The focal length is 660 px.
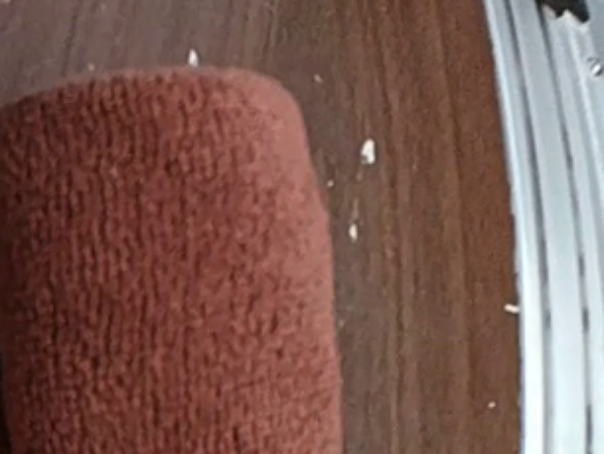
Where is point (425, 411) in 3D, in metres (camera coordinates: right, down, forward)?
(0.032, 0.045, 0.160)

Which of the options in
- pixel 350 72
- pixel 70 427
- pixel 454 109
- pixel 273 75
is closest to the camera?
pixel 70 427

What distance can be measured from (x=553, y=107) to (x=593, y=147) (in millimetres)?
30

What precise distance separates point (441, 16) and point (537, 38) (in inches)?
2.93

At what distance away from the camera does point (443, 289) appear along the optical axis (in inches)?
7.00

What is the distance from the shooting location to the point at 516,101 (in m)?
0.240

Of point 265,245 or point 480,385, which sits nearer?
point 265,245

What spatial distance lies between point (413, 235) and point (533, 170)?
0.082 m

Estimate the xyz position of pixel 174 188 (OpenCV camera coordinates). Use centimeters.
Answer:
(-1.5, -0.5, 7.6)

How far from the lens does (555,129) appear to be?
0.256 metres

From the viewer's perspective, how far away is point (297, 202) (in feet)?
0.284

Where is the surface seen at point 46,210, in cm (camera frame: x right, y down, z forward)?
(-2.9, -0.2, 7.3)

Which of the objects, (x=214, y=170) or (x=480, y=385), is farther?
(x=480, y=385)

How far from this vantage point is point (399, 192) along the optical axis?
17.8 cm

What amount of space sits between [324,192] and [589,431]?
0.134m

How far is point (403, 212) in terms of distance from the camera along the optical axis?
176 mm

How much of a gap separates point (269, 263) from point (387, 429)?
8.5 centimetres

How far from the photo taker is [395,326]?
0.529 ft

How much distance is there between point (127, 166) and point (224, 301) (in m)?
0.019

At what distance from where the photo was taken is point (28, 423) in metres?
0.072

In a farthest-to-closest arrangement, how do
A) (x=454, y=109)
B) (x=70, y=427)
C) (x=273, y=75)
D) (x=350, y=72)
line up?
(x=454, y=109), (x=350, y=72), (x=273, y=75), (x=70, y=427)

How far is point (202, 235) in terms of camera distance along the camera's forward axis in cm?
7.7

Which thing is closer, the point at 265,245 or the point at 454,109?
the point at 265,245
